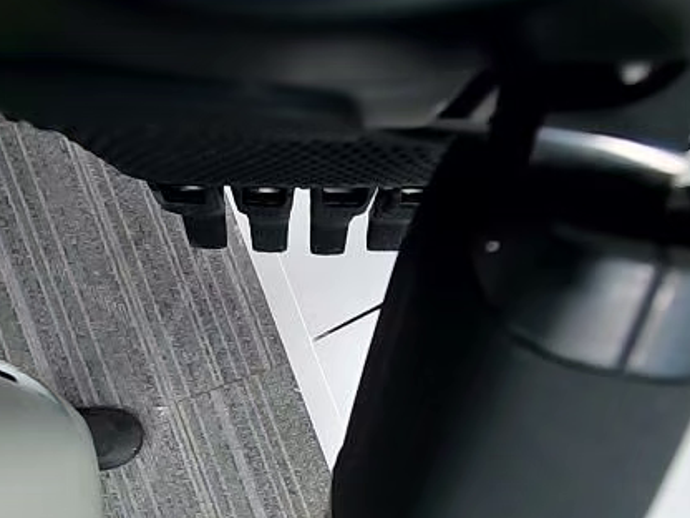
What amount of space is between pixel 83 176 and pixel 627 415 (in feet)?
2.236

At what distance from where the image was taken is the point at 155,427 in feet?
1.807

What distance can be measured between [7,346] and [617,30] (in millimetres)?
632

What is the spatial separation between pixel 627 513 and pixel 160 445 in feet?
1.926

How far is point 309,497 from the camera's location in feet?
1.952

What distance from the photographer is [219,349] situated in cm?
61.2

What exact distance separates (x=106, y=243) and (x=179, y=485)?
0.311 meters

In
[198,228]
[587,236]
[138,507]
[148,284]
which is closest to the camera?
[587,236]

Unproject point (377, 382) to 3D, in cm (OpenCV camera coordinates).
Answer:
(0.4, 1.4, 5.7)

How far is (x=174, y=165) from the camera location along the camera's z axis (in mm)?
76

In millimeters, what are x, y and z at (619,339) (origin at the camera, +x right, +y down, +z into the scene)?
(23, 7, 44)

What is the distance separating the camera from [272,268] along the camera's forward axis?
0.613 m

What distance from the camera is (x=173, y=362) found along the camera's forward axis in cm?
58.4

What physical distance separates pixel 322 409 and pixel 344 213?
0.503m

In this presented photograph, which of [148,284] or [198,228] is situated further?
[148,284]

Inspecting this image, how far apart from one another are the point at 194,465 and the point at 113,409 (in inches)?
4.63

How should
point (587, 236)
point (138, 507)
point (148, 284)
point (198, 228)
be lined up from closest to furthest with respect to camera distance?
point (587, 236)
point (198, 228)
point (138, 507)
point (148, 284)

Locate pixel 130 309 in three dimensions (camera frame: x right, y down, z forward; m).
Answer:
(-0.265, 0.060, 0.586)

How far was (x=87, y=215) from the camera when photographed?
602mm

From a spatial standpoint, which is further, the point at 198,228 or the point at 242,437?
the point at 242,437

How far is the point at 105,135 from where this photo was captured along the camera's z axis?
62 millimetres

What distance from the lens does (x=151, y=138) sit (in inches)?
2.52
